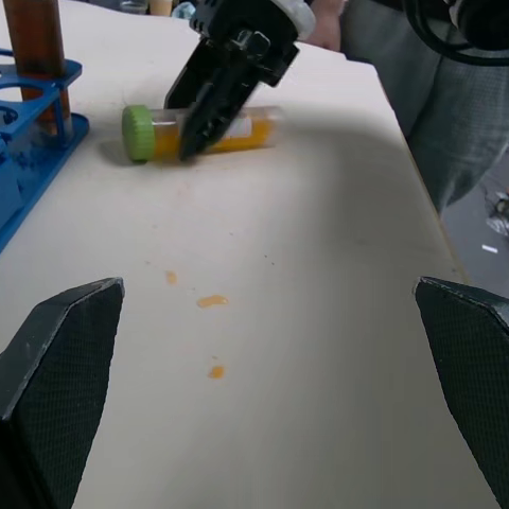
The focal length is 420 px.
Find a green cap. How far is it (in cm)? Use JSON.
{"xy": [137, 117], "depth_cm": 25.6}
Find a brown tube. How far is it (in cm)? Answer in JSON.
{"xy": [33, 20], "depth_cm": 23.0}
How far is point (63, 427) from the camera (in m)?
0.068
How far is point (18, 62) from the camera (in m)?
0.244
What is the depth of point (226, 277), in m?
0.203
